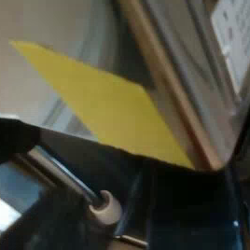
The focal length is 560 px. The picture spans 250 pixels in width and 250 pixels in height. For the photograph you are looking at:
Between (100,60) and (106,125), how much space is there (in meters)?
0.02

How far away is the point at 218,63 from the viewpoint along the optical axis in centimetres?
9.9

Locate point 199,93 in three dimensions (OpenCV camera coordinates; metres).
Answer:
(0.013, -0.005, 0.097)

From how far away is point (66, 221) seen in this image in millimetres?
108

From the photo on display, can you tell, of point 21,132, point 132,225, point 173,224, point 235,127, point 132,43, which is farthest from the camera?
point 132,225

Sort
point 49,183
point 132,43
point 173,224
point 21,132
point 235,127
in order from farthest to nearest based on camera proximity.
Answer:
point 49,183 → point 21,132 → point 173,224 → point 235,127 → point 132,43

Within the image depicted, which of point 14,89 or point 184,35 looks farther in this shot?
point 14,89

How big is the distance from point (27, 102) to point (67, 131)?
0.037 ft

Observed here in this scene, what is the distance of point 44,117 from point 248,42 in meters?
0.05

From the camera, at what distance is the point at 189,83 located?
0.307 ft

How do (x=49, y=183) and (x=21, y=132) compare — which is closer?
(x=21, y=132)

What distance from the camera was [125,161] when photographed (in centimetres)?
29.8

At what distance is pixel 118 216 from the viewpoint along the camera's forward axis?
0.28m

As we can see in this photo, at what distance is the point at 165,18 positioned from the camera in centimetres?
8.3

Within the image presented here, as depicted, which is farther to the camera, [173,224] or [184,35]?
[173,224]

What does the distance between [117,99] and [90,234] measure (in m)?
0.20

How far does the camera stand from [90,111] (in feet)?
0.39

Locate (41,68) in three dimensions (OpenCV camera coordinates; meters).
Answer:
(-0.016, -0.011, 0.112)

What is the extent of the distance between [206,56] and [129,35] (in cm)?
1.6

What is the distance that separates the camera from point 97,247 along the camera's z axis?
296 mm

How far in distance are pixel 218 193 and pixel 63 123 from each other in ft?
0.14

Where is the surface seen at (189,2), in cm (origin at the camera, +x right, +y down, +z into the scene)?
(1.0, -1.9, 8.6)

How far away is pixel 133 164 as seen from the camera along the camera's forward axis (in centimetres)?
30.7
